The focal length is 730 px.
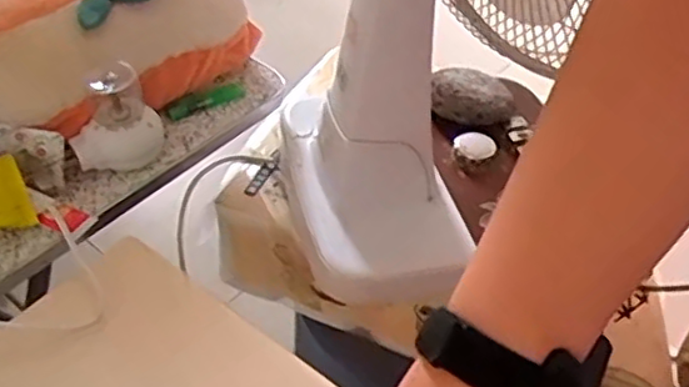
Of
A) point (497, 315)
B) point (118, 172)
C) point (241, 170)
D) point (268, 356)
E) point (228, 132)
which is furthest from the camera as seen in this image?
point (241, 170)

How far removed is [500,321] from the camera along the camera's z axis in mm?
306

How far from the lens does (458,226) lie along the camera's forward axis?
0.63 m

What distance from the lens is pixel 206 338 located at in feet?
1.75

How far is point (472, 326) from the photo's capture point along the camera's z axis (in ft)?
1.00

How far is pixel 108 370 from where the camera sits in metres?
0.51

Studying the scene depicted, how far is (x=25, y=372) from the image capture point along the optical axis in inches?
19.10

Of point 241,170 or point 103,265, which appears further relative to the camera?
point 241,170

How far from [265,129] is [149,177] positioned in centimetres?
20.3

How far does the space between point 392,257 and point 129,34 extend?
295 millimetres

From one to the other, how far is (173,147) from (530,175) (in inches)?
14.75

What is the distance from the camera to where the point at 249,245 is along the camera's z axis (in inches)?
28.00

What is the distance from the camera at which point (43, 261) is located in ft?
1.77

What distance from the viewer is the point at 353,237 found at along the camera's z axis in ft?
2.01

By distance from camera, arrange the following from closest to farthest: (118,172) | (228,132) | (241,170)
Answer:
(118,172) < (228,132) < (241,170)

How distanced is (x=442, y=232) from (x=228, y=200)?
0.22 metres

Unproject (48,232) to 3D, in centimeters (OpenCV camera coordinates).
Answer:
(-22.8, 3.1, 55.1)

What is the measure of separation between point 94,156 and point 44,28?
0.365 feet

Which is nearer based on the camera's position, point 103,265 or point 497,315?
point 497,315

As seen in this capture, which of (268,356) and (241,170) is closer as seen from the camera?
(268,356)

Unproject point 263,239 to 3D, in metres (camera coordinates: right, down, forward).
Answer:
(-0.079, 0.044, 0.705)

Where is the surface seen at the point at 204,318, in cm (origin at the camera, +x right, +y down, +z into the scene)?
(-10.5, 9.4, 54.3)

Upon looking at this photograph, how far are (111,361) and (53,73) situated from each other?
0.794 ft
